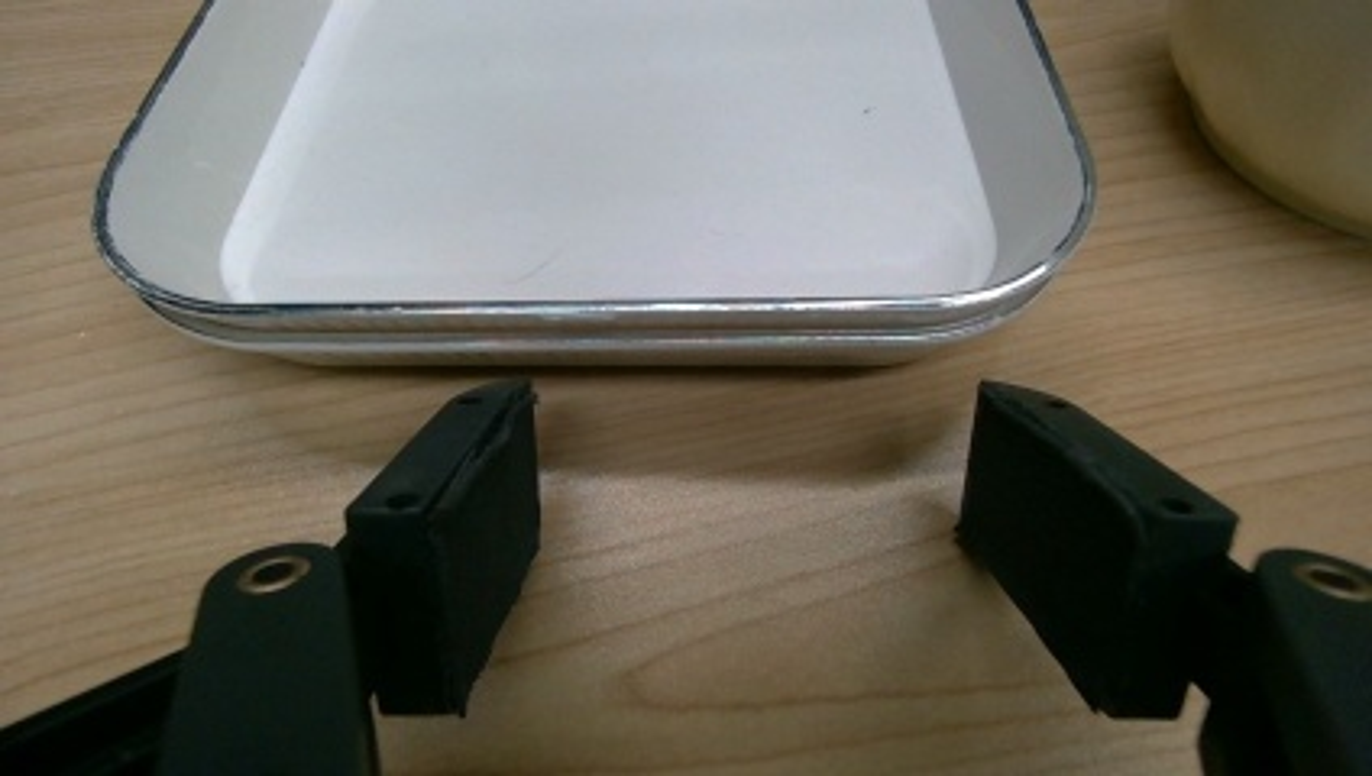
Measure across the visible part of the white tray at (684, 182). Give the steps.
True size ≈ 15.2 cm
Edges: (101, 181), (1092, 181)
Apparent size = 1092 - 101 = 991 px
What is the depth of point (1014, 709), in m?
0.093
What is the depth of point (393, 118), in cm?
14.6
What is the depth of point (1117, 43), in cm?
16.5
